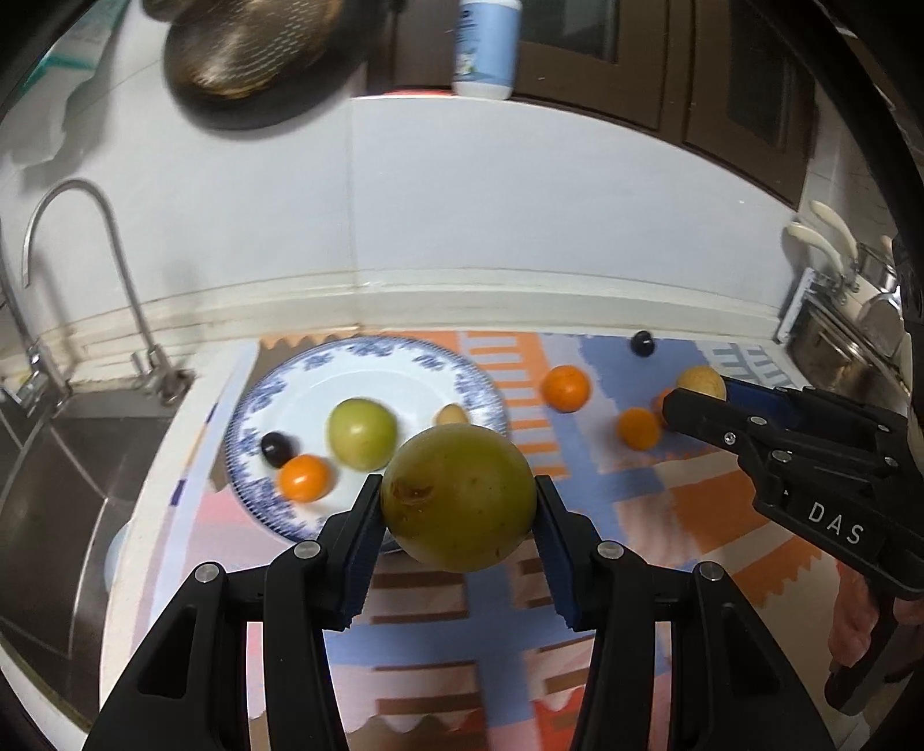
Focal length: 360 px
> Is the measured width of the large yellow-green fruit near (457, 489) below 2 cm?
no
> Moving the blue-and-white plate near (412, 376) so it sits at the large yellow-green fruit near (457, 489): farther from the camera, or closer to the camera?
closer
> To reach the large yellow-green fruit near (457, 489), which vertical direction in the picture must the blue-and-white plate near (412, 376) travel?
down
